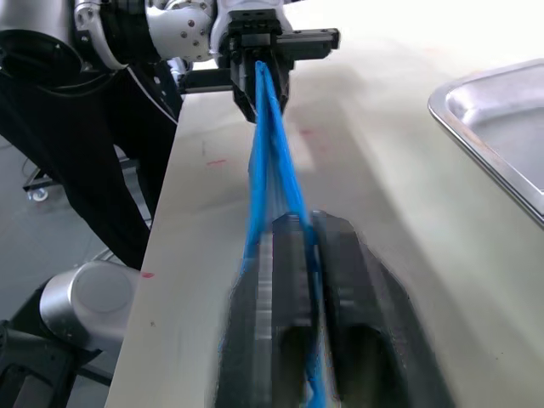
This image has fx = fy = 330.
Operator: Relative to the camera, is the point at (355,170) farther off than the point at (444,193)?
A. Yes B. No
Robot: A. Yes
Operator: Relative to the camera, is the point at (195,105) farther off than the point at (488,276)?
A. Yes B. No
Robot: A. Yes
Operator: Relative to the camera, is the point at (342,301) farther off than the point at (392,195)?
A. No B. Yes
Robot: A. No
